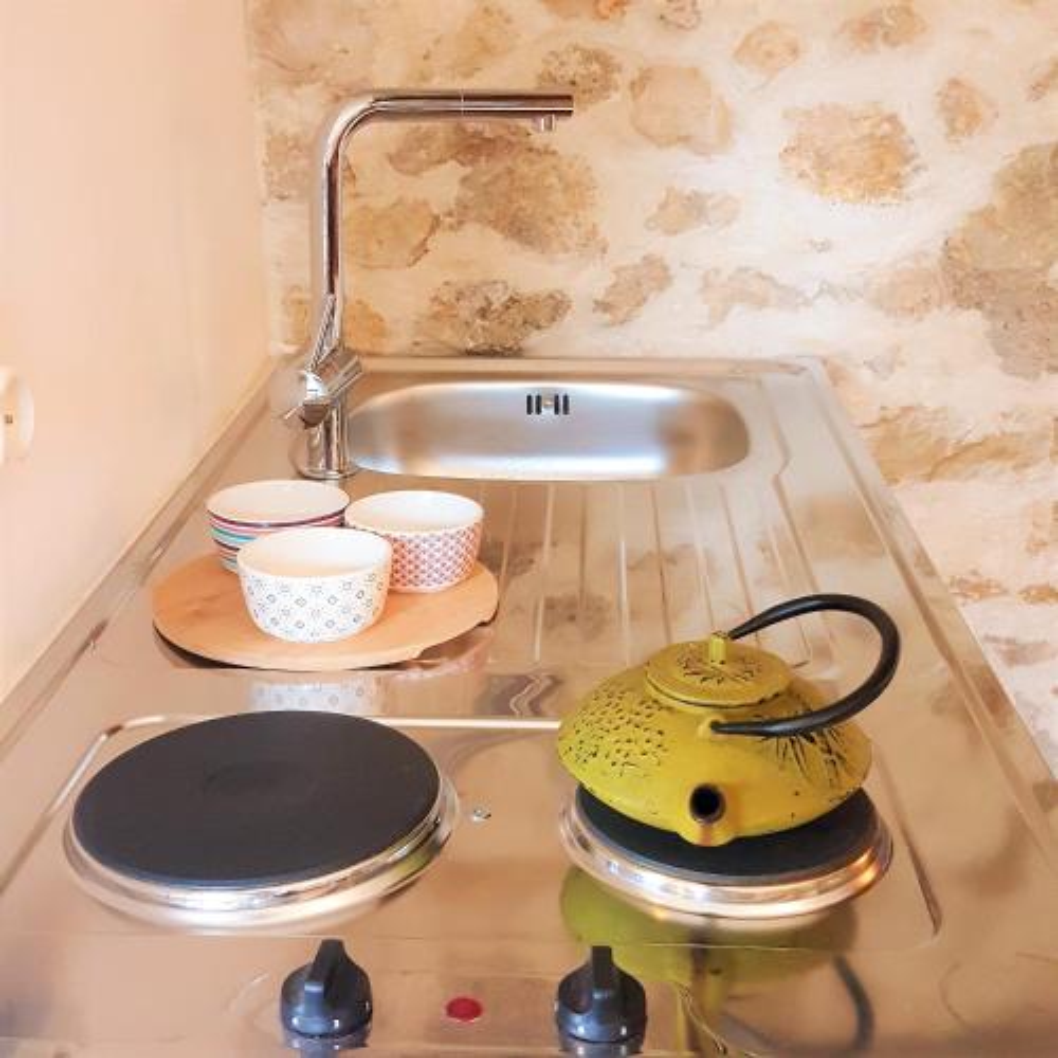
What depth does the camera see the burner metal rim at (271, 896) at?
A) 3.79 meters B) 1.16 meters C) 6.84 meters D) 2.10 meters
B
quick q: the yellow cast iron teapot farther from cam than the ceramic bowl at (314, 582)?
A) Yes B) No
B
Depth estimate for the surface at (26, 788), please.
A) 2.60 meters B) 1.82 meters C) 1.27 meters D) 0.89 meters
C
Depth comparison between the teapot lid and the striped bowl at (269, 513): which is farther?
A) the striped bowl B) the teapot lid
A
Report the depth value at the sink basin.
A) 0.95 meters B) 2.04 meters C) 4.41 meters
B
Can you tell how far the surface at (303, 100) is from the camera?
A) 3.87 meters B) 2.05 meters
B
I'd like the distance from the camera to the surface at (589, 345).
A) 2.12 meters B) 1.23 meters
A
